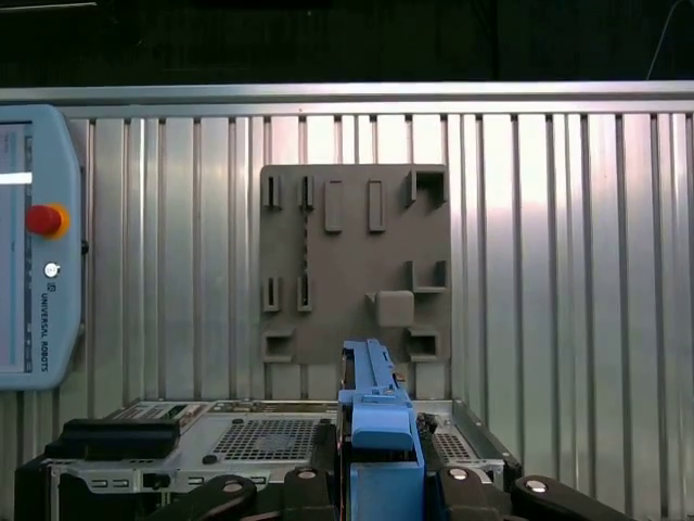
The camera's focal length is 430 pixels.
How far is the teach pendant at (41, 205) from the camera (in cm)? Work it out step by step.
Real span ≈ 29.1 cm
Opposite edges: (41, 105), (41, 390)
Apparent span = 390 − 105 = 285 px
Depth = focal length × real span / apparent span = 430 × 29.1 / 285 = 43.9 cm
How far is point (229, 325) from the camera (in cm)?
47.2
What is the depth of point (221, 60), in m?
1.301
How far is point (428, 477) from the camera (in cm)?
12.5
